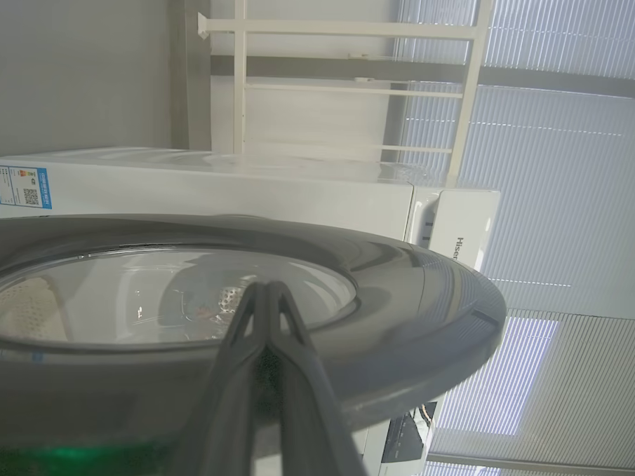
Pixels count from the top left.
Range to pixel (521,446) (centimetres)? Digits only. 165.4
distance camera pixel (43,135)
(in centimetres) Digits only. 58.3
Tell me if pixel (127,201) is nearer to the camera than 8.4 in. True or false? False
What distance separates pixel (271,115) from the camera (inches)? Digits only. 45.5
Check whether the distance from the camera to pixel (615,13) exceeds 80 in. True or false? False
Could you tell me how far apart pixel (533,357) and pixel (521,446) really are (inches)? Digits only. 18.8
